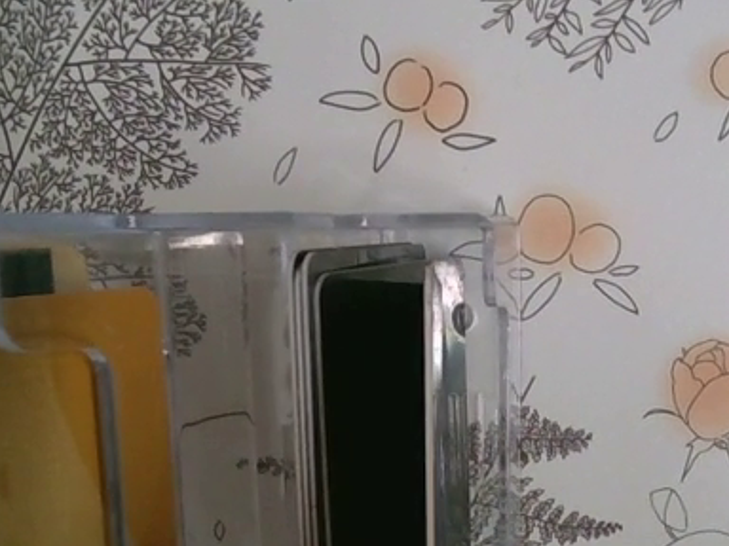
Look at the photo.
In camera coordinates, the spot at pixel x=291, y=54 has a depth of fourteen centimetres.
Relative to the camera, the spot at pixel x=56, y=287 sits at a depth of nine centimetres.
The spot at pixel x=133, y=245 appears at a camera distance of fifteen centimetres.
The spot at pixel x=505, y=529 has a depth from the camera of fourteen centimetres.
The camera is separated from the spot at pixel x=74, y=127 by fifteen centimetres.
Measured from the camera, the spot at pixel x=538, y=33 is fourteen centimetres away.
Between the spot at pixel x=505, y=529 and the spot at pixel x=291, y=54, the distance is ten centimetres.
